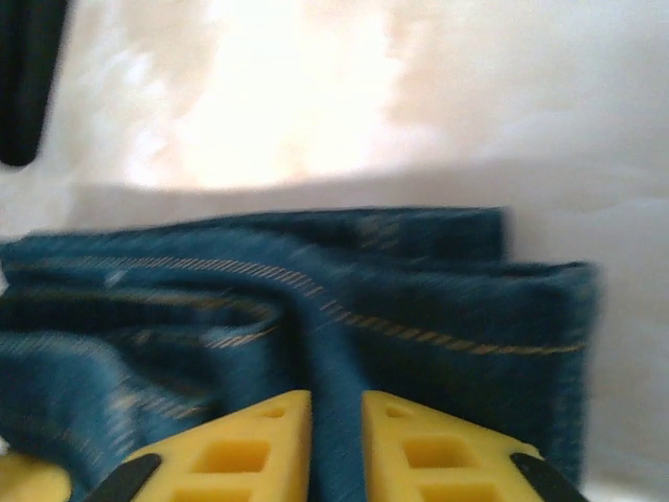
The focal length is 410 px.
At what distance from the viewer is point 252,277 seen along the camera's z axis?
125mm

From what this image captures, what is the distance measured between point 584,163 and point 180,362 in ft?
0.390

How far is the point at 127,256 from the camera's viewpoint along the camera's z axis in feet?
0.515

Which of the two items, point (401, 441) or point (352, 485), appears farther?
point (352, 485)

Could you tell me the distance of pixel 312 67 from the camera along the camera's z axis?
0.130 m

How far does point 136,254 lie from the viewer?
0.154 m

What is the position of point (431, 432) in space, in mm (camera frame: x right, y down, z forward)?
(17, 31, 71)

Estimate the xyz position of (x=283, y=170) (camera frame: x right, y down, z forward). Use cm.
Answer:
(-1.7, -2.8, 13.8)

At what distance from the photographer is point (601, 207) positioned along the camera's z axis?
0.286ft

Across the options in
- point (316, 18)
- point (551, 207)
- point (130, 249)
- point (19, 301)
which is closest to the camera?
point (551, 207)

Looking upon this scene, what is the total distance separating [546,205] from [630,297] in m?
0.026

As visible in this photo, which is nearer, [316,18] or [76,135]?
[316,18]

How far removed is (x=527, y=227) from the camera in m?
0.096

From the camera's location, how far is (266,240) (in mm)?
120

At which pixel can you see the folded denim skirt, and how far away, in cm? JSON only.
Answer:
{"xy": [418, 303], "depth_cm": 9.1}

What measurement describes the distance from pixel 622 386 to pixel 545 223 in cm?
3.8

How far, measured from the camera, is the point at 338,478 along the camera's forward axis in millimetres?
110

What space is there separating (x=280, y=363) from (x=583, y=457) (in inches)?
2.97

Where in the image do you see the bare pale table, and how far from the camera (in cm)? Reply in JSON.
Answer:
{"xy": [314, 94], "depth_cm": 13.0}
